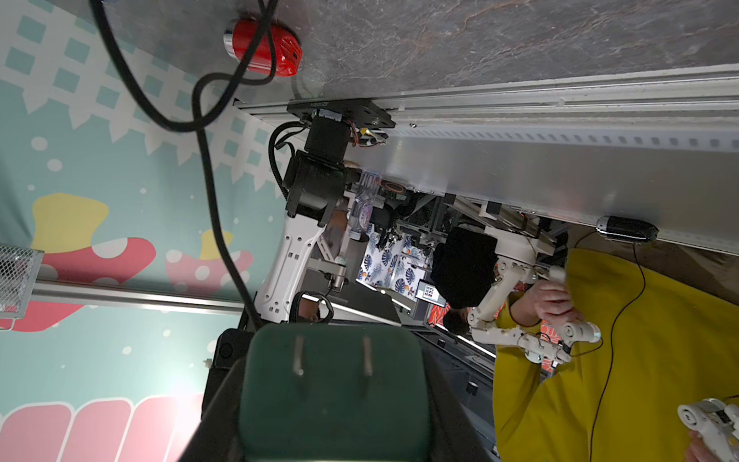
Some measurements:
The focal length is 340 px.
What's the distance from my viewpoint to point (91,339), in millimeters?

613 millimeters

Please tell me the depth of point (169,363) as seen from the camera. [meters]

0.736 meters

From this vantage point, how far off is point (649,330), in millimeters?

746 millimeters

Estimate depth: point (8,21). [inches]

16.6 inches

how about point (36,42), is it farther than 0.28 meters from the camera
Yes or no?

yes

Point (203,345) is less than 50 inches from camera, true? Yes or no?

yes

